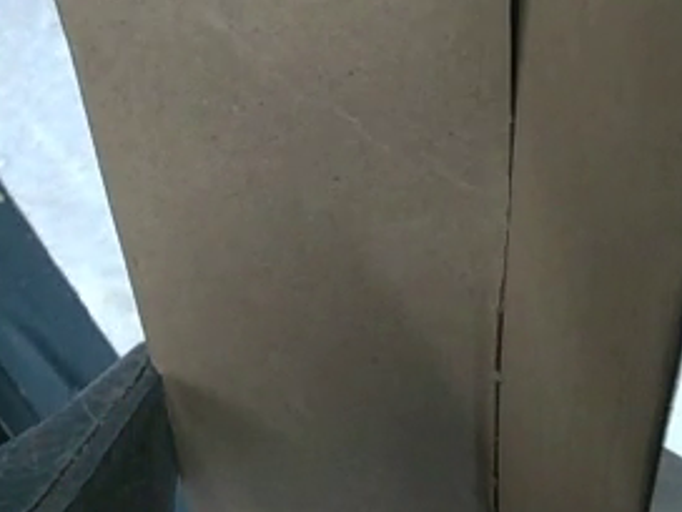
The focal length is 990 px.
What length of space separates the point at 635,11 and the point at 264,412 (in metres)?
0.076

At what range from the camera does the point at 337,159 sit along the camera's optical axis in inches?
4.18

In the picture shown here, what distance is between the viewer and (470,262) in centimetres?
10.9

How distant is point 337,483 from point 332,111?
0.052 meters

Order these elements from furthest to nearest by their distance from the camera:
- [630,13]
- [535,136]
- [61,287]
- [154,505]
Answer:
1. [61,287]
2. [154,505]
3. [535,136]
4. [630,13]

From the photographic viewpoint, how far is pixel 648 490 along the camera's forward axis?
0.246 ft

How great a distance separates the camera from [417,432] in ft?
0.402

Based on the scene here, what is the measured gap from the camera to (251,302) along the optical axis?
11.9cm

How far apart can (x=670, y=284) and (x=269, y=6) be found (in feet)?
0.165

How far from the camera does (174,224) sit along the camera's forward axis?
11.6 cm

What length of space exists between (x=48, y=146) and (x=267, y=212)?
12.7 cm

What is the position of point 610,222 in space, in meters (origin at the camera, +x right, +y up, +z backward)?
(0.021, 0.003, -0.077)

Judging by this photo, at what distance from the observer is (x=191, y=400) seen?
0.425 feet

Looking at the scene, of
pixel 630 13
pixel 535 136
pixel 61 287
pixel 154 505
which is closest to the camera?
pixel 630 13

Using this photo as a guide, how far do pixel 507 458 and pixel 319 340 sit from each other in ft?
0.086

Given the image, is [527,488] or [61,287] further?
[61,287]

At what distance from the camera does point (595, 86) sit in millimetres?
77

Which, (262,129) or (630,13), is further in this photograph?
(262,129)

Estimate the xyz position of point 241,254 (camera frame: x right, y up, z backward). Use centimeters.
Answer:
(-1.2, 0.0, -11.6)

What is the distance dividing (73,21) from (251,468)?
0.063 metres

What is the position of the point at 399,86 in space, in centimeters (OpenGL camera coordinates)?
(0.6, 1.7, -10.0)

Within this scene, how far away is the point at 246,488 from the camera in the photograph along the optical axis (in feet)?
0.440

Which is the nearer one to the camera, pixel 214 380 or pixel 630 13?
pixel 630 13
